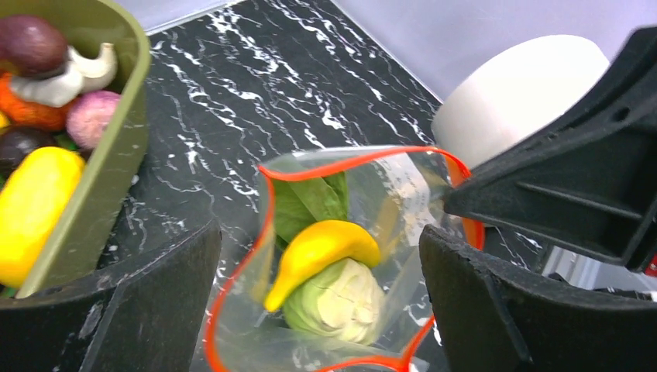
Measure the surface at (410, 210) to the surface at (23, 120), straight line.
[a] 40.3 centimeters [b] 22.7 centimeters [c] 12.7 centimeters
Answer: [a] 40.3 centimeters
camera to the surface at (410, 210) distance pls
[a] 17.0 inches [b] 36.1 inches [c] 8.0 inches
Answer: [c] 8.0 inches
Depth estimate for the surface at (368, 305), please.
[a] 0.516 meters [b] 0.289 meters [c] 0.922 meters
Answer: [b] 0.289 meters
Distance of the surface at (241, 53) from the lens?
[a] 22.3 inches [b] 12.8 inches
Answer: [a] 22.3 inches
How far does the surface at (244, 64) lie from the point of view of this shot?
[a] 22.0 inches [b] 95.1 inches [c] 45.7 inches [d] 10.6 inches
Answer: [a] 22.0 inches
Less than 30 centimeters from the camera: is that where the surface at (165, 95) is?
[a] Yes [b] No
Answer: [b] No
